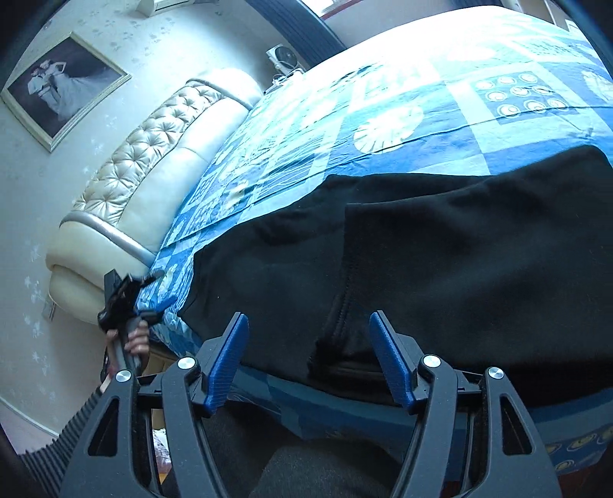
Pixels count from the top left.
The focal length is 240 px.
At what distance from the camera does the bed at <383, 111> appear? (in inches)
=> 13.4 in
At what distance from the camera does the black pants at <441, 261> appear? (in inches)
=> 5.5 in
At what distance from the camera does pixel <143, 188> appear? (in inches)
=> 35.6 in
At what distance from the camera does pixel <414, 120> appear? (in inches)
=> 10.8 in
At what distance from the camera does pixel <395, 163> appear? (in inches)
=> 10.0 in
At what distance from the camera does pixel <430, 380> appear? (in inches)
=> 2.5 in
